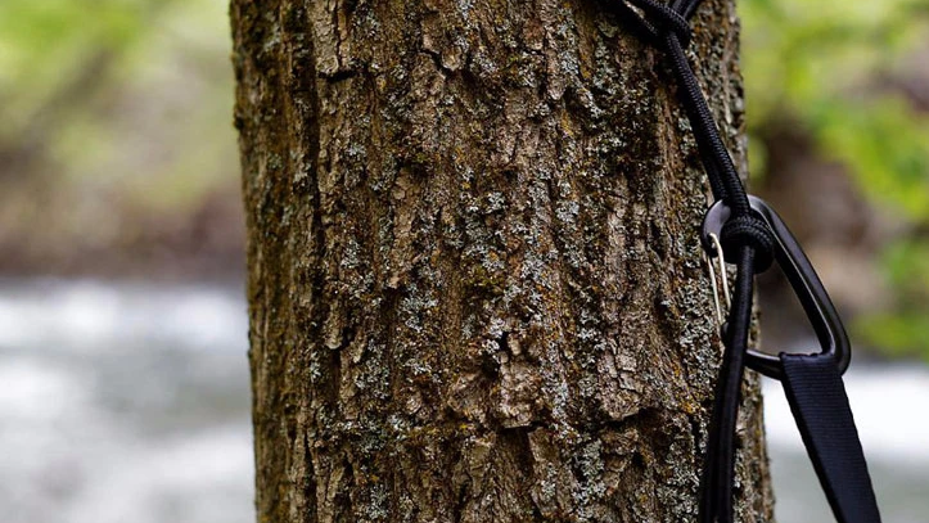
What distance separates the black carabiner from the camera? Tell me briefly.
Around 54.3 centimetres.

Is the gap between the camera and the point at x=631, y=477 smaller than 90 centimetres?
Yes

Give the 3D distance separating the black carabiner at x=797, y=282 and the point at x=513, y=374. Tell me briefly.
About 11.3 centimetres apart.

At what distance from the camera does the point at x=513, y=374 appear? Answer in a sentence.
The depth is 50.4 centimetres.

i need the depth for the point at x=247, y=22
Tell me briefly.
Somewhere near 56.6 centimetres.

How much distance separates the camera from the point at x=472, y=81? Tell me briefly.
Looks like 51.5 centimetres.

